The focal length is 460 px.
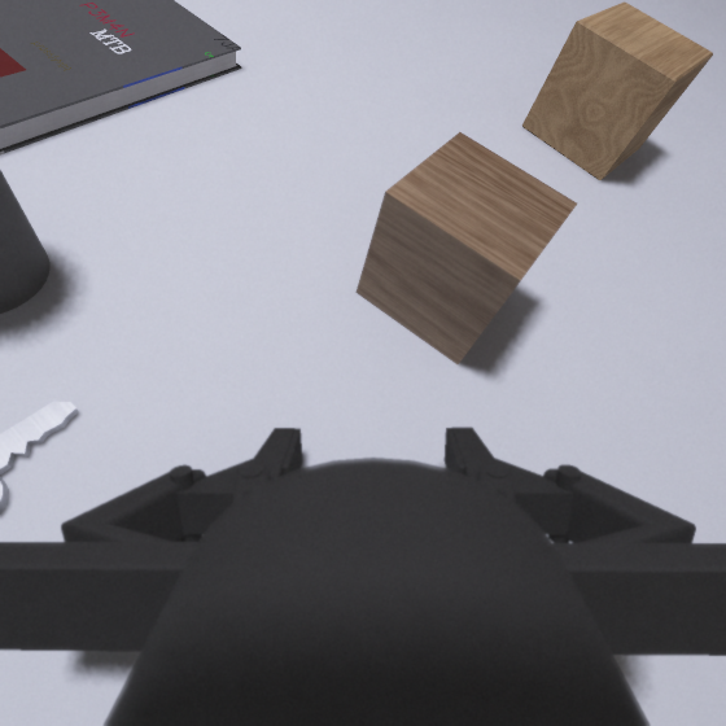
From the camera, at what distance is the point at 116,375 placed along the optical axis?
0.437ft

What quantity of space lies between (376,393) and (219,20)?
230 millimetres

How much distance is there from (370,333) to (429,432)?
0.131 feet

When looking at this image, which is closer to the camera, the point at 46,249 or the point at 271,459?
the point at 271,459

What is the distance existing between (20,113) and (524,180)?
180 mm

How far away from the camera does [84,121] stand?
7.19 inches

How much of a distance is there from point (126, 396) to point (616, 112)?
242 mm

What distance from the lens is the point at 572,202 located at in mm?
144

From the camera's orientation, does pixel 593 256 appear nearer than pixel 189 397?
No

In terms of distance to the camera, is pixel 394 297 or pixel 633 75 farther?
pixel 633 75

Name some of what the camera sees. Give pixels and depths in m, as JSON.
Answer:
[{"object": "block", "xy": [612, 87], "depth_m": 0.211}, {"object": "cube", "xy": [458, 243], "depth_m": 0.126}]

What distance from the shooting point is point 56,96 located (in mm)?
174

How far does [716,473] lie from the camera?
15.8 cm

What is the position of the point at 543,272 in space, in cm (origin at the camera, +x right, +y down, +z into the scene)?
(7.7, -3.8, 19.3)

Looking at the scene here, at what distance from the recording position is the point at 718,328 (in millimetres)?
197

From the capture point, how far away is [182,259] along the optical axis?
15.9 cm

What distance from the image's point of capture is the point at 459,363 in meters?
0.160

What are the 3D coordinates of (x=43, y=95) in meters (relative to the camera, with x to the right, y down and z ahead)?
(-0.121, -0.102, 0.173)
